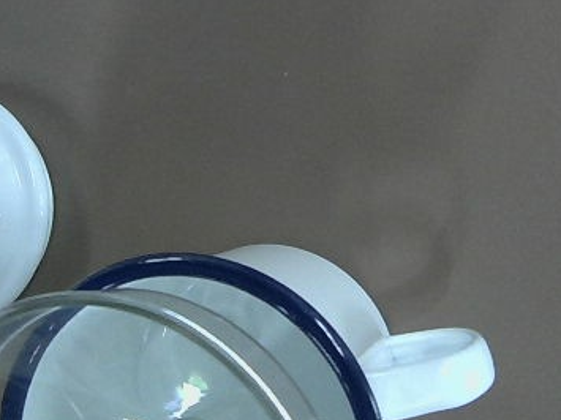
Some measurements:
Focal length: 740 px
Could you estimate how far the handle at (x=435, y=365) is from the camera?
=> approx. 213 millimetres
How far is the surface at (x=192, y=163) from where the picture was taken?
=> approx. 298 millimetres
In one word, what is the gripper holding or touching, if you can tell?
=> Unclear
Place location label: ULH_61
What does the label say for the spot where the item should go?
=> ULH_61
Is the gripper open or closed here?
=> I can't tell, because no gripper fingers are visible in the photo.
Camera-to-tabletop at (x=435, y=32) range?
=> approx. 271 millimetres
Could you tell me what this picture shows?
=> A white mug with a dark blue rim and a clear, glassy round rim in front of it sit over a plain brownish-grey surface, with part of a white rounded object at the left edge.
